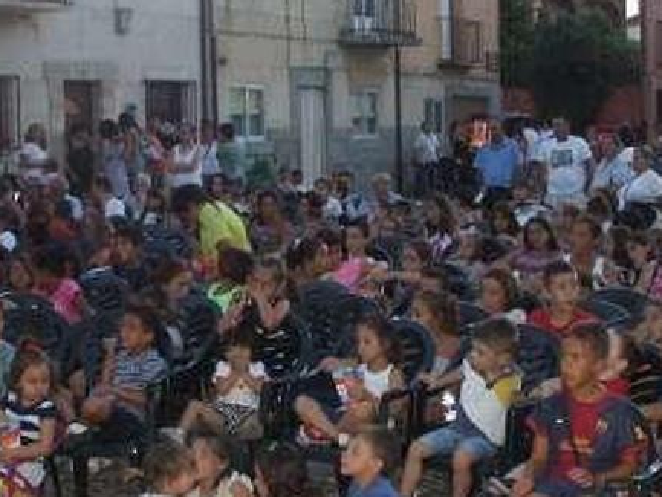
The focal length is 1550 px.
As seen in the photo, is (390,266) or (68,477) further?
(390,266)

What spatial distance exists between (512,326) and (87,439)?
2.06 m

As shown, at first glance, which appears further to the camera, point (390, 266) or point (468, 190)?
point (468, 190)

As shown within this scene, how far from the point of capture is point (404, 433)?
7.16 metres

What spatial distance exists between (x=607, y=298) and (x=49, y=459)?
3.27m

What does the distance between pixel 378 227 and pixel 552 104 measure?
26.8m

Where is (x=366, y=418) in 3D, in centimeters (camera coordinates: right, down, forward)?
(16, 76, 695)

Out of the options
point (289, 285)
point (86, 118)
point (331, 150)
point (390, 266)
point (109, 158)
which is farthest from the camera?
point (331, 150)

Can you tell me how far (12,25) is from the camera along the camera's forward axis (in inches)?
797

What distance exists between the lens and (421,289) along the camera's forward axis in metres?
8.43

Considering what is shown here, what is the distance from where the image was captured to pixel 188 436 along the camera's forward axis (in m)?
6.45

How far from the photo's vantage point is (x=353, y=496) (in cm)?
592

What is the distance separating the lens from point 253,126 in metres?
26.0

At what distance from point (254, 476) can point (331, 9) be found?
73.2 ft

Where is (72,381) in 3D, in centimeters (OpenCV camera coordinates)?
(-133, 68, 795)

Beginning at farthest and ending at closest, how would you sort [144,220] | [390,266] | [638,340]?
[144,220]
[390,266]
[638,340]

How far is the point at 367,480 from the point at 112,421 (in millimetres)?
1863

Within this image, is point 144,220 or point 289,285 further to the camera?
point 144,220

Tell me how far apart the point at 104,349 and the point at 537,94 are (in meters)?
32.3

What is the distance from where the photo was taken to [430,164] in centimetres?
2895

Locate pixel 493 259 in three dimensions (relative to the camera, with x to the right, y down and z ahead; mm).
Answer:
(1187, 78, 11326)

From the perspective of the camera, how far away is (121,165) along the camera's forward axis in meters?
18.4

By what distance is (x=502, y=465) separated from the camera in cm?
645
